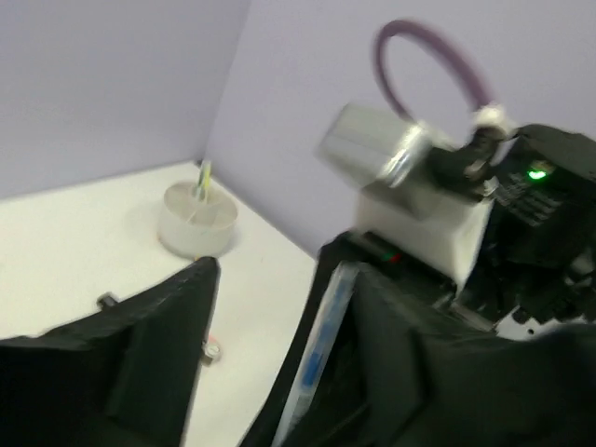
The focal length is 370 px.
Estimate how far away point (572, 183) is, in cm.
15.8
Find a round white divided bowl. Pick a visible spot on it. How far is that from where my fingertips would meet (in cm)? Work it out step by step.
Where the fingertips would meet: pixel (283, 267), depth ≈ 14.9 cm
Round white divided bowl: pixel (196, 228), depth ≈ 66.1 cm
Ahead = object depth − fingertip depth = 66.1 − 14.9 = 51.2 cm
Right of the fingertips ≈ -17.8 cm
Down from the fingertips ≈ -1.4 cm
Distance = √(ahead² + right² + down²) = √(51.2² + (-17.8)² + (-1.4)²) = 54.2 cm
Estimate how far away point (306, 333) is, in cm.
16.2
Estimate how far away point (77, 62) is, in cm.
60.0
